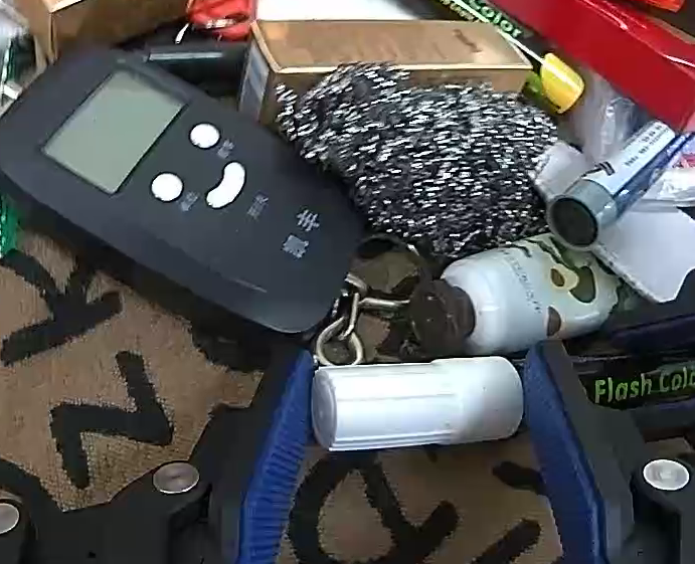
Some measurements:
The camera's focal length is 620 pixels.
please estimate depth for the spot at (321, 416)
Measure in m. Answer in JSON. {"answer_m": 0.111}
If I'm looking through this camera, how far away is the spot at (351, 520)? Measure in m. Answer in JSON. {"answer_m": 0.114}
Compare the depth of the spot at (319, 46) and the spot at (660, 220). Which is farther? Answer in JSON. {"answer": "spot at (660, 220)"}
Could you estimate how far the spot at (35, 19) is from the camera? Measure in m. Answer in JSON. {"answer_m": 0.120}
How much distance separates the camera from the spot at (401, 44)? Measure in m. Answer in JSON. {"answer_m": 0.147}
